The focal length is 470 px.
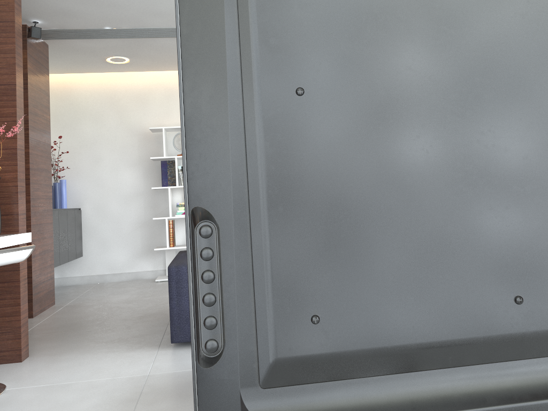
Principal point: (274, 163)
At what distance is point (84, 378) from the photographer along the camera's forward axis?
2.48m

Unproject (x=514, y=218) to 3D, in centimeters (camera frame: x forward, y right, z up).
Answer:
(47, 24, -5)

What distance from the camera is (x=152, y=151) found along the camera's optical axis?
233 inches

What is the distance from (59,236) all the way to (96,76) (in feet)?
6.92

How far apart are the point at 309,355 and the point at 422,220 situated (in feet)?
0.54

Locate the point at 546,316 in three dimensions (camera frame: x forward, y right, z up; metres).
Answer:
(0.46, 0.27, -0.15)

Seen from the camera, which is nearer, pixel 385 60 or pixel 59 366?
pixel 385 60

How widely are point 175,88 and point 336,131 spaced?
5.79 m

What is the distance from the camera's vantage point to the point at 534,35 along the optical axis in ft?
1.60

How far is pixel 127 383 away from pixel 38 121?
9.39 ft

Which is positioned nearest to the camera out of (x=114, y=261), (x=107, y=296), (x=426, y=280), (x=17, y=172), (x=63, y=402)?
(x=426, y=280)

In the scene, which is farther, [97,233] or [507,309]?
[97,233]

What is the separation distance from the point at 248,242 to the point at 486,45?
31 cm

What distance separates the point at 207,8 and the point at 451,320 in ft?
1.26

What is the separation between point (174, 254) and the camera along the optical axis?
5806 millimetres

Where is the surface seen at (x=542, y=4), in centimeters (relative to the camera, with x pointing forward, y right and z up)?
(49, 28, 17)

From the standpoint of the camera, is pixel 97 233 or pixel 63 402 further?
pixel 97 233

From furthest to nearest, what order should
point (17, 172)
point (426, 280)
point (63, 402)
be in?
1. point (17, 172)
2. point (63, 402)
3. point (426, 280)

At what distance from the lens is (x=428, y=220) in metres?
0.46

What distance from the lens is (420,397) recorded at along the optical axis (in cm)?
44

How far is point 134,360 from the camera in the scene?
2705 mm

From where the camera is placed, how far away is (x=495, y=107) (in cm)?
47

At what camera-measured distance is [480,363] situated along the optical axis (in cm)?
46
